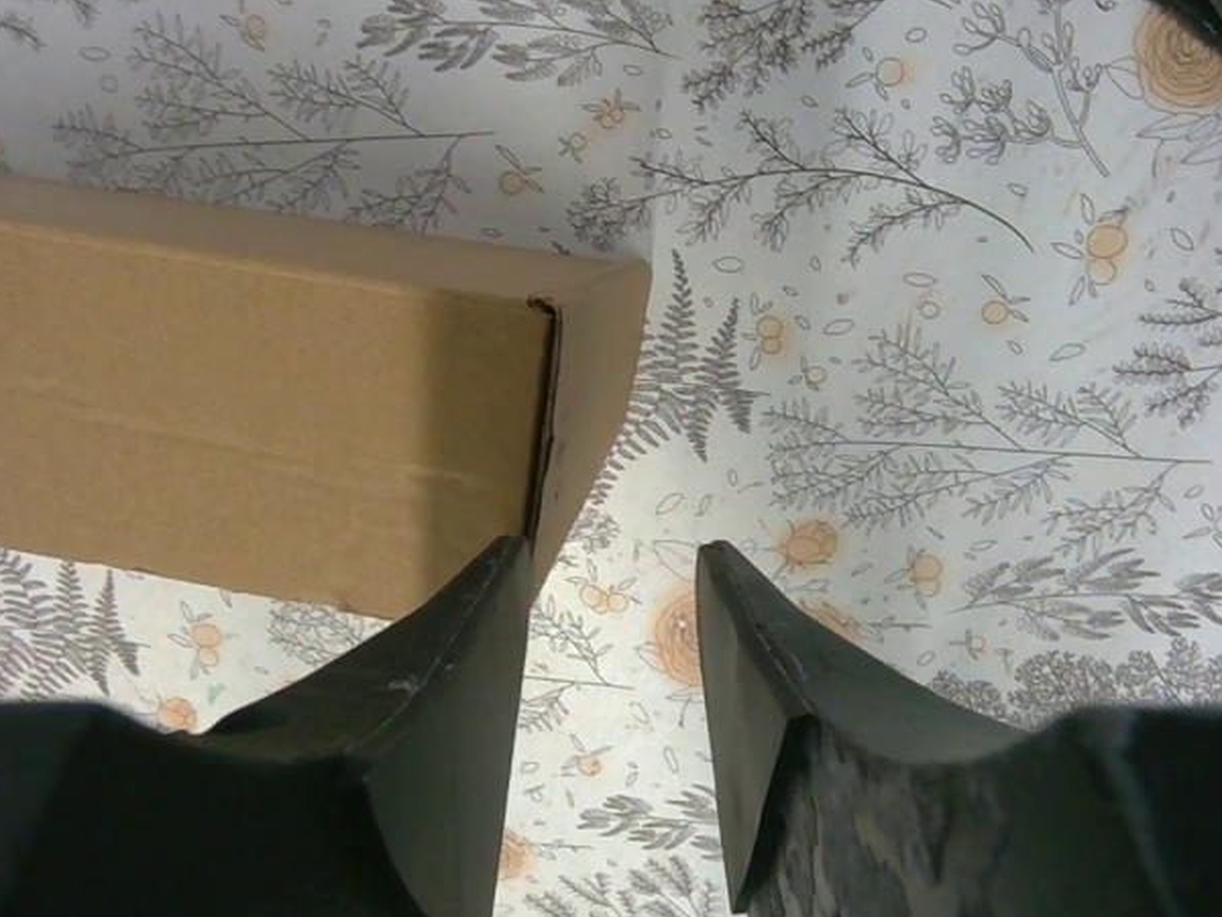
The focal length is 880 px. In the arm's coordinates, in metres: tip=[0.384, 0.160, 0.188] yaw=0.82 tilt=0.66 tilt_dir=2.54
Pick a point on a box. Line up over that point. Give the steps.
Box: at (131, 398)
Where the gripper would land: (675, 387)
Error right in the picture ~ -0.083 m
Error up in the picture ~ 0.027 m
Picture right, in the arm's axes = (cos(yaw), sin(yaw)) = (cos(0.82), sin(0.82)) = (0.682, 0.731)
Picture up, in the arm's axes = (-sin(yaw), cos(yaw)) = (-0.731, 0.682)
Move = error right * picture right + error up * picture up = -0.083 * (0.682, 0.731) + 0.027 * (-0.731, 0.682) = (-0.076, -0.042) m
Target = tip + move = (0.384, 0.160) + (-0.076, -0.042) = (0.308, 0.118) m
Length of the move = sqrt((-0.076)**2 + (-0.042)**2) = 0.087 m
Lined up before the move (within 0.02 m)? 0.087 >= 0.02, so no
